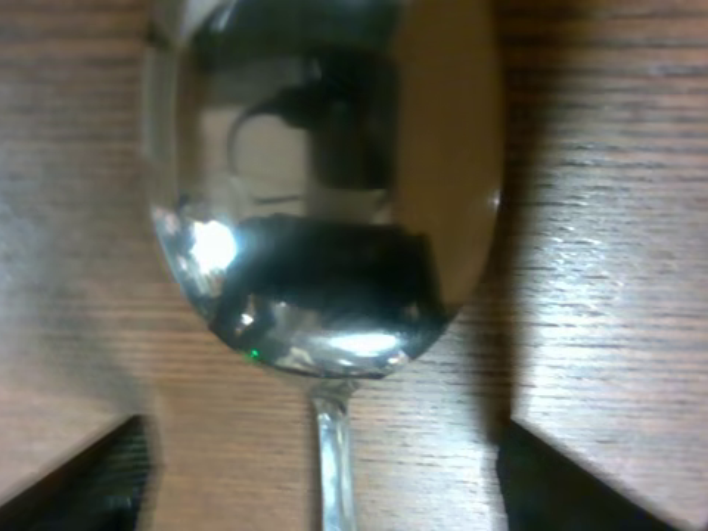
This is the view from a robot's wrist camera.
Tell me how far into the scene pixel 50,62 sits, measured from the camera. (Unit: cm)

Roughly 5.7 cm.

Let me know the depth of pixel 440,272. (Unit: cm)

Roughly 6.5 cm.

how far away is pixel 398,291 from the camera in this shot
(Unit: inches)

Roughly 2.5 in.

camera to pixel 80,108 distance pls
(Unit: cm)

Roughly 6.0 cm.

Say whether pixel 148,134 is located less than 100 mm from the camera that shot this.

Yes.

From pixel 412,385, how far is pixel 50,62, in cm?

Roughly 7.6 cm.

